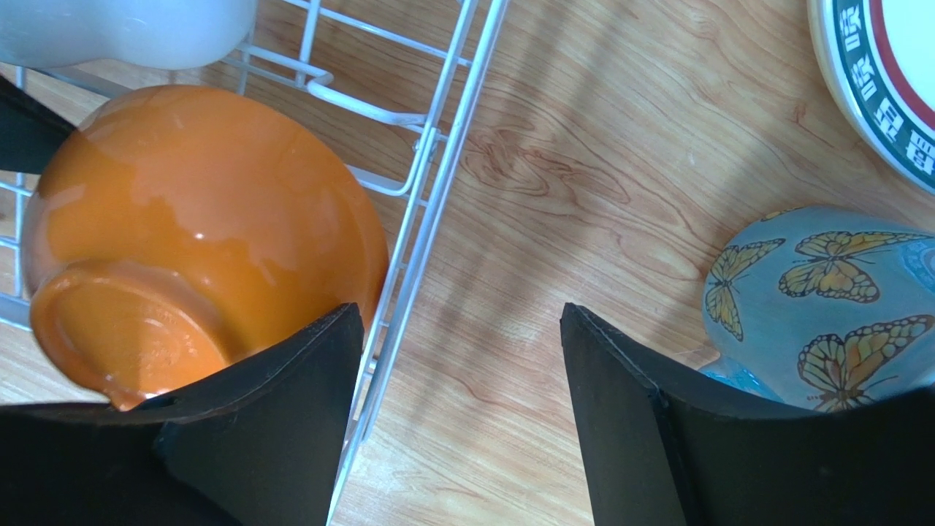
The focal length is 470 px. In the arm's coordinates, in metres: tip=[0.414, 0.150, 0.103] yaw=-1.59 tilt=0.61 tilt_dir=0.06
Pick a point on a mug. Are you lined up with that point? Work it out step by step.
Mug: pixel (819, 300)
Spot straight below the gripper: (472, 249)
Offset right in the image: about 0.115 m
Offset up in the image: about 0.003 m
Image right, in the arm's axes = (cos(yaw), sin(yaw)) = (cos(-1.59), sin(-1.59)) = (-0.019, -1.000)
Image up, in the arm's axes = (-sin(yaw), cos(yaw)) = (1.000, -0.019)
Move = offset right * image right + offset up * image up = 0.115 * (-0.019, -1.000) + 0.003 * (1.000, -0.019) = (0.001, -0.115) m
New position = tip + move = (0.414, 0.150) + (0.001, -0.115) = (0.415, 0.035) m
Distance to move = sqrt(0.001^2 + (-0.115)^2) = 0.115 m
Lined up (within 0.02 m)? 0.115 >= 0.02, so no
